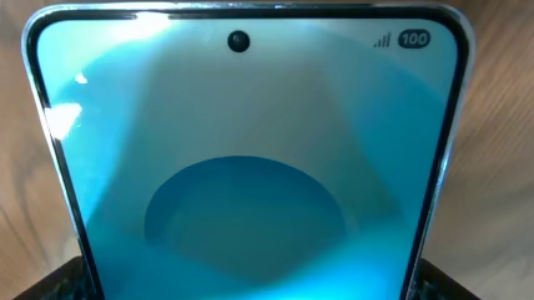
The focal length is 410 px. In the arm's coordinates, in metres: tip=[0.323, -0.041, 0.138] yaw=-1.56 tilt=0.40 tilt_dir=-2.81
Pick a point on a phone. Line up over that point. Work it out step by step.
Phone: at (247, 117)
Where the gripper would land: (239, 284)
Error right in the picture ~ 0.002 m
Error up in the picture ~ 0.045 m
Picture right, in the arm's axes = (cos(yaw), sin(yaw)) = (cos(-1.56), sin(-1.56)) = (0.011, -1.000)
Picture up, in the arm's axes = (-sin(yaw), cos(yaw)) = (1.000, 0.011)
Move = error right * picture right + error up * picture up = 0.002 * (0.011, -1.000) + 0.045 * (1.000, 0.011) = (0.045, -0.002) m
New position = tip + move = (0.323, -0.041) + (0.045, -0.002) = (0.368, -0.043) m
Distance to move = sqrt(0.045**2 + (-0.002)**2) = 0.045 m
Lined up before the move (within 0.02 m)? 0.045 >= 0.02, so no
